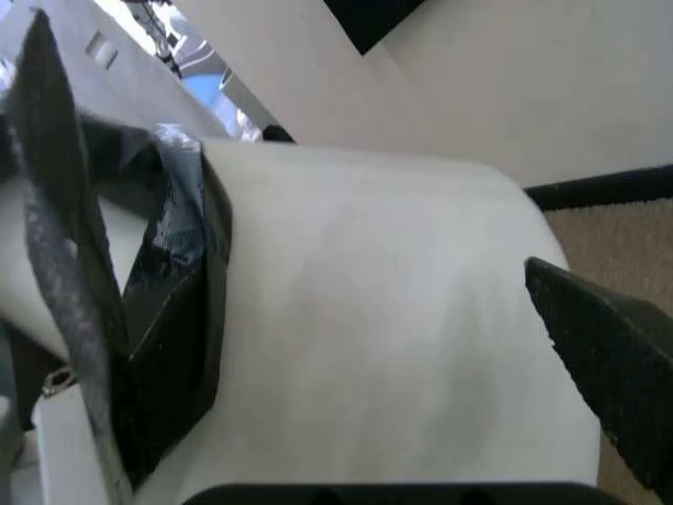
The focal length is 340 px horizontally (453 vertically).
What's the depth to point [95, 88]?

about 104.5 centimeters

